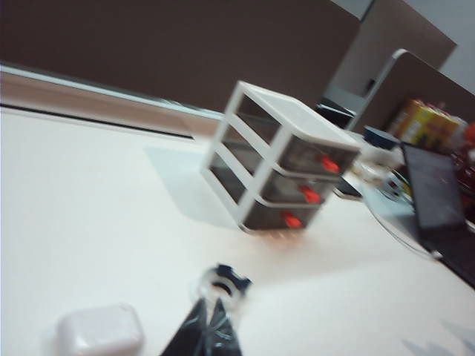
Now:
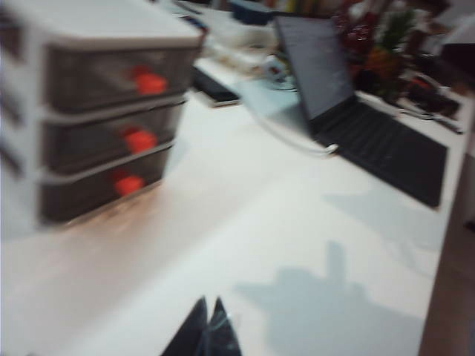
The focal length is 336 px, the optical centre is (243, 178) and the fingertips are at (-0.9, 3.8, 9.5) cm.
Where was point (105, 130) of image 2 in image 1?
[297, 184]
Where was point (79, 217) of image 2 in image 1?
[260, 231]
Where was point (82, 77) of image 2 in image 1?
[299, 154]
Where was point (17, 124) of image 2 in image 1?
[249, 174]
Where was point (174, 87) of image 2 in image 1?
[338, 172]
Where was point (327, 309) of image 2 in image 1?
out of view
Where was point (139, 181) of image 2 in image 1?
[298, 222]
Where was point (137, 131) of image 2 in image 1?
[311, 191]
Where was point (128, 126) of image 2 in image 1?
[306, 187]
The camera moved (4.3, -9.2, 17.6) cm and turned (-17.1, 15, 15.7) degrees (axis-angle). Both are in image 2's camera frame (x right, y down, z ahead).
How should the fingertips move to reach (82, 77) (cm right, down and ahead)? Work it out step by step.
In image 1: (299, 154)
Lens distortion: small
Corrected for the turn = (299, 154) rotated by (17.1, -15, -15.7) degrees = (188, 46)
Parallax in x = 188 − 82 = 106 px
Pixels from centre = 188 − 243 = -55 px
Depth = (focal length × move right − pixels from centre × move ahead) / parallax = (336 × 4.3 − (-55) × 17.6) / 106 = (1444.8 − (-968)) / 106 = 2412.8 / 106 = 22.8 cm
Right of the camera = (x − centre x) × depth / focal length = (82 − 243) × 22.8 / 336 = -10.9 cm
Down from the camera = (y − centre y) × depth / focal length = (77 − 178) × 22.8 / 336 = -6.9 cm
Offset = (right, down, depth) − fingertips = (-10.9, -6.9, 22.8) − (-0.9, 3.8, 9.5) = (-10.0, -10.7, 13.3) cm
If I closed now, would that point be between the fingertips? no
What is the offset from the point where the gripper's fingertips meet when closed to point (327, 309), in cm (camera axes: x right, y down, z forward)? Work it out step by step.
In image 1: out of view, so can't triangulate
Depth ≈ 30.5 cm
Right of the camera = (x − centre x) × depth / focal length = (327 − 243) × 30.5 / 336 = 7.6 cm
Down from the camera = (y − centre y) × depth / focal length = (309 − 178) × 30.5 / 336 = 11.9 cm
Offset = (right, down, depth) − fingertips = (7.6, 11.9, 30.5) − (-0.9, 3.8, 9.5) = (8.5, 8.1, 21.0) cm
If I closed now, would that point be between the fingertips? no
